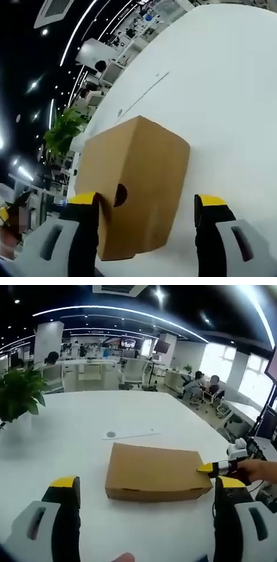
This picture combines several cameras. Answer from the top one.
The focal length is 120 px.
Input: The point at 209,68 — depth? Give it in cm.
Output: 17.2 cm
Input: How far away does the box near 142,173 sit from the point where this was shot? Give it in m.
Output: 0.112 m
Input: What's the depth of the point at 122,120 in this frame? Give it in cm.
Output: 42.2 cm
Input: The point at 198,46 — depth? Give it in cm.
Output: 21.6 cm
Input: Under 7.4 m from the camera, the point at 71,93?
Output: yes
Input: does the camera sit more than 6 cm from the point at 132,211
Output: yes
